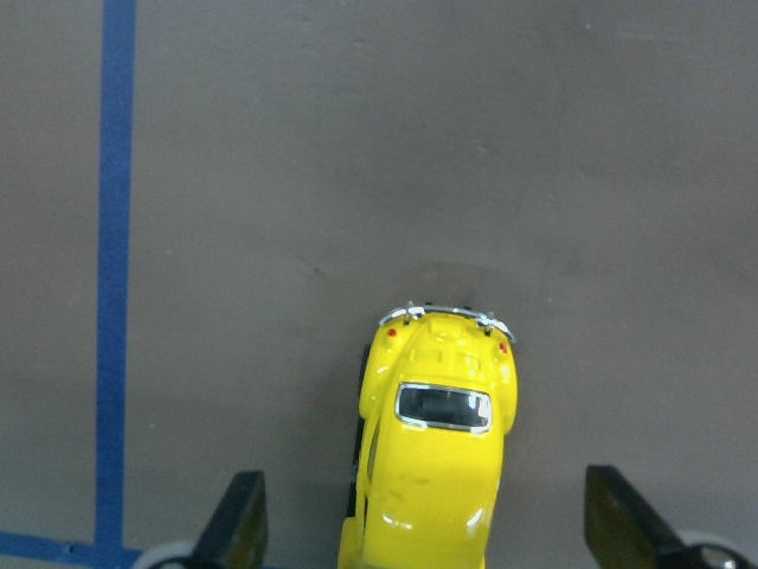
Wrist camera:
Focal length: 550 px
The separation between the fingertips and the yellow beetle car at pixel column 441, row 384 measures 3.3 cm.
